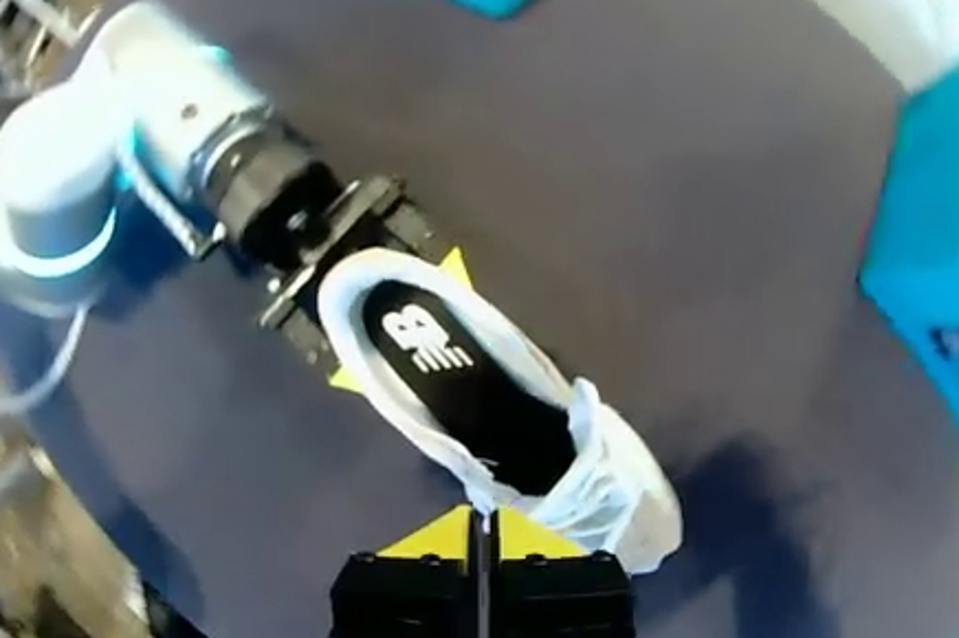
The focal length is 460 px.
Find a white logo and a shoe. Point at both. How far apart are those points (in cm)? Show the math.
White logo: pixel (419, 335), depth ≈ 29.9 cm
Shoe: pixel (458, 379), depth ≈ 30.1 cm
Gap across the image ≈ 3.8 cm
Depth gap = 30.1 - 29.9 = 0.2 cm
Distance = √(gap across the image² + depth gap²) = √(3.8² + 0.2²) = 3.8 cm
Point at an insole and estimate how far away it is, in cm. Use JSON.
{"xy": [506, 425], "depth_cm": 30.5}
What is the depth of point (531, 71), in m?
0.346
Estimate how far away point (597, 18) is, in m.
0.348
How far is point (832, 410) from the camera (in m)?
0.333
